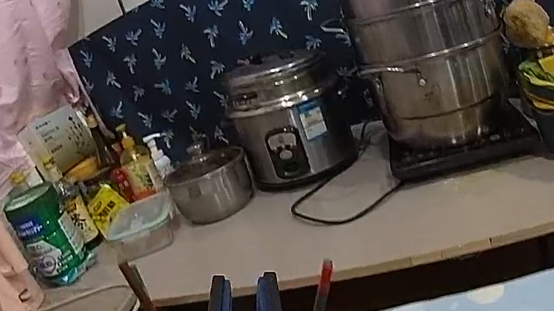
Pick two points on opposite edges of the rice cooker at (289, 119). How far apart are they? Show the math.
Real span: about 22.2 cm
Opposite edges: (238, 134), (342, 105)
Apparent span = sqrt((342 - 238)^2 + (134 - 105)^2) = 108 px
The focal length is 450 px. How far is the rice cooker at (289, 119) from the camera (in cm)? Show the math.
Depth = focal length * real span / apparent span = 450 * 22.2 / 108 = 92.5 cm
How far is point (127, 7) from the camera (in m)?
1.266
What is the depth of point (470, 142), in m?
0.716
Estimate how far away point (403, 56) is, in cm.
68.5
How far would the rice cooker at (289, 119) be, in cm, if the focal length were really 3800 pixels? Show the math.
Depth = focal length * real span / apparent span = 3800 * 22.2 / 108 = 781.1 cm
